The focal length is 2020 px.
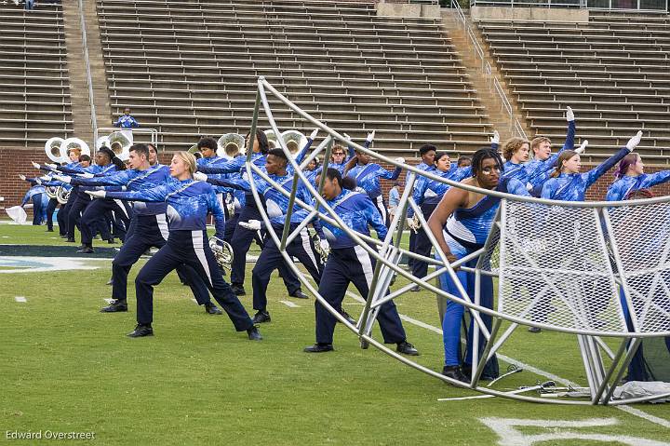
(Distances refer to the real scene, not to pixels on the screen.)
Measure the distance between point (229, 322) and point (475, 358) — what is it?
6.10 m

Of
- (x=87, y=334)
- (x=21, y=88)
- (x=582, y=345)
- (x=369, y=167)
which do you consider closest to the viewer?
(x=582, y=345)

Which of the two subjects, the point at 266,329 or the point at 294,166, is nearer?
the point at 294,166

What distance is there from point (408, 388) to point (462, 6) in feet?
192

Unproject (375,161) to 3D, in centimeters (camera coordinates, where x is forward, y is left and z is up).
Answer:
(2781, -56, 85)

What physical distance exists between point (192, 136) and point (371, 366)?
34617mm

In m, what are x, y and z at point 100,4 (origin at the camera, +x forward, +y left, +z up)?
(55.64, 6.47, 6.02)

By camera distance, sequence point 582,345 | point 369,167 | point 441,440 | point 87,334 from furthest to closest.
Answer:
point 369,167, point 87,334, point 582,345, point 441,440

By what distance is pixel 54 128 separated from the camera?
47581 mm

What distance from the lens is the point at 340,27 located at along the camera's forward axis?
55.3m

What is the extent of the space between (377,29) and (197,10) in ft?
16.2

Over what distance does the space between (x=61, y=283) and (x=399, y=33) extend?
1354 inches

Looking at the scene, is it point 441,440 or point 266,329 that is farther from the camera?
point 266,329

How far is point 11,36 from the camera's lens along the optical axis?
51669mm

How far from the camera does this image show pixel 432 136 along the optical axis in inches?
1938

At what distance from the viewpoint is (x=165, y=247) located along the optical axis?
49.6 feet

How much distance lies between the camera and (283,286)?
22385 millimetres

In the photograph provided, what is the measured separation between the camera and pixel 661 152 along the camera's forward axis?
161 feet

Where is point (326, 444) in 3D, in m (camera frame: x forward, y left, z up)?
(8.94, 0.04, -0.98)

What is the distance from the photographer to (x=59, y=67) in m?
51.1

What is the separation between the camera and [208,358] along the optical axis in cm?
1336

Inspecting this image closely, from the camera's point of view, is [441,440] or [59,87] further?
[59,87]

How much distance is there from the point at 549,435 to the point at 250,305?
985 centimetres
